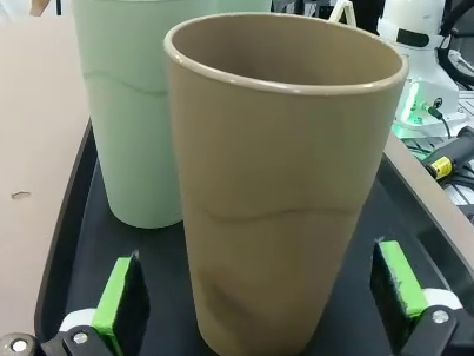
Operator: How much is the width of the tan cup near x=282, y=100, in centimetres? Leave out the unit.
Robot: 7.0
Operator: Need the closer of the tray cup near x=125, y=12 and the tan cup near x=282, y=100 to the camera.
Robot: tan cup
